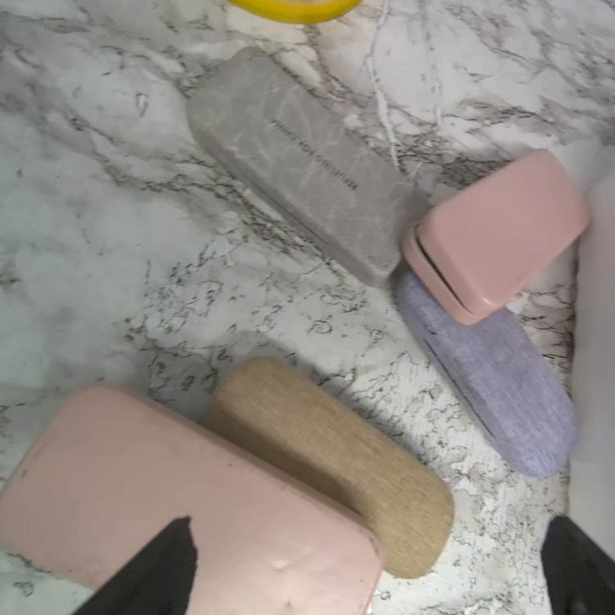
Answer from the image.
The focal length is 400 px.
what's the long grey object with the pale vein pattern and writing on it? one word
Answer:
case
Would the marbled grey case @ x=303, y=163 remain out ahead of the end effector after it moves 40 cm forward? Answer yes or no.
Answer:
No
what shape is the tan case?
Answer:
it's a long rectangle with rounded ends.
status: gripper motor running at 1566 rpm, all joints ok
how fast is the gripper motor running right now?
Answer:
the gripper motor is running at 1566 rpm.
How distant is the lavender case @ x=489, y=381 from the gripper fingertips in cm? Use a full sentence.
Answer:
The separation between the fingertips and the lavender case @ x=489, y=381 measures 17.5 cm.
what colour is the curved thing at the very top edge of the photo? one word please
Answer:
yellow
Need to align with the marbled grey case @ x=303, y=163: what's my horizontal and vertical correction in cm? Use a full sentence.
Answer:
The sideways and vertical offset from the gripper's axis to the marbled grey case @ x=303, y=163 is 3.5 cm to the left and 5.2 cm up.
